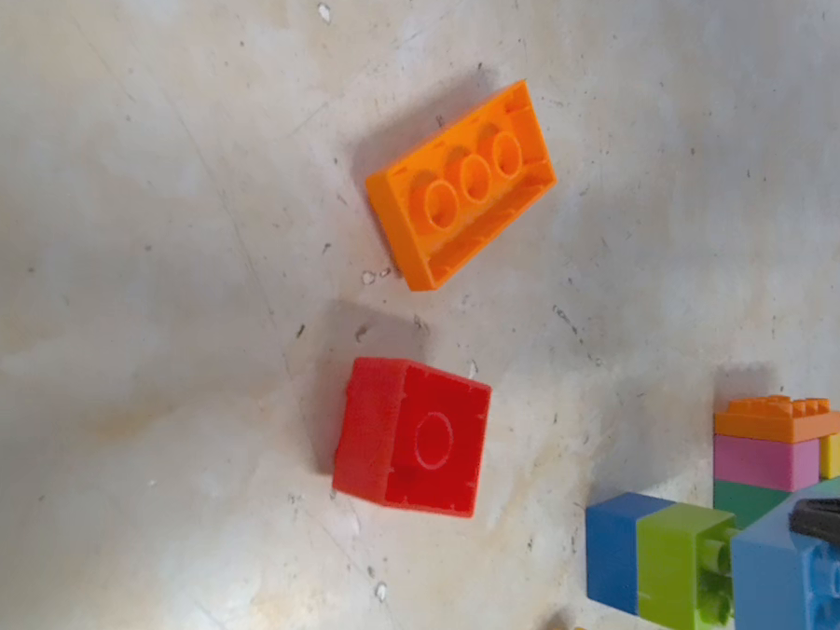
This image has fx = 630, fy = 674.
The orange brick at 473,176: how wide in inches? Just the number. 1.3
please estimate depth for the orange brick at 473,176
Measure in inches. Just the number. 7.0
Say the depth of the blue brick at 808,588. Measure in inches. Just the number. 6.8
